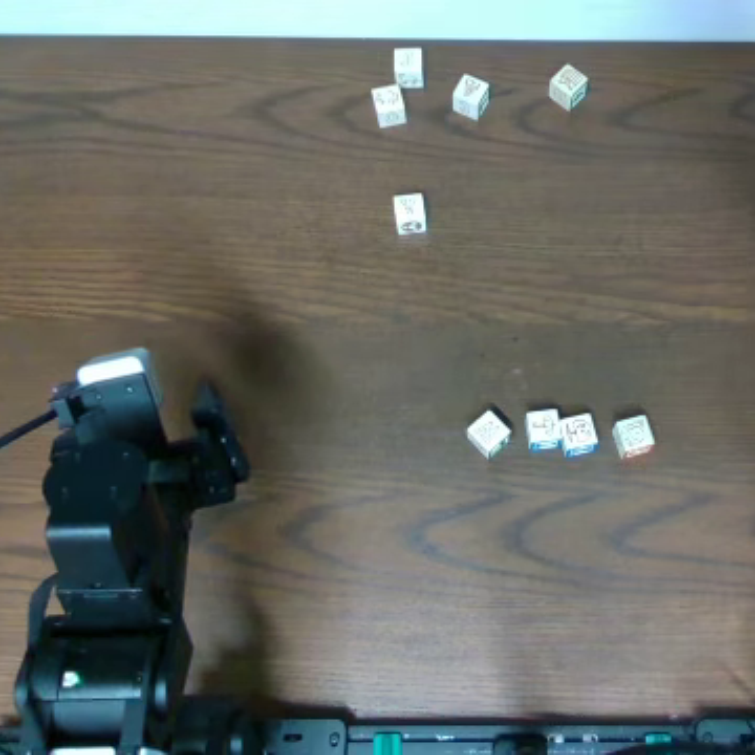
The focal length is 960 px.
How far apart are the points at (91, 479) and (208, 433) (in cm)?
11.9
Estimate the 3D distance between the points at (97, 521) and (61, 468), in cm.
4.9
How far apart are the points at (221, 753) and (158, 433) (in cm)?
23.2
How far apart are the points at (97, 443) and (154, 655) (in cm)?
12.6
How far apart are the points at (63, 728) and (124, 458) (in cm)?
14.9
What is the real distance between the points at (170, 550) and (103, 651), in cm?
8.1
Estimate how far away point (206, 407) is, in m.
0.666
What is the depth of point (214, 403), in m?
0.670
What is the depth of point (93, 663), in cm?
53.3
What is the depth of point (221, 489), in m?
0.680
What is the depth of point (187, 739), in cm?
68.1
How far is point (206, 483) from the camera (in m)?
0.673
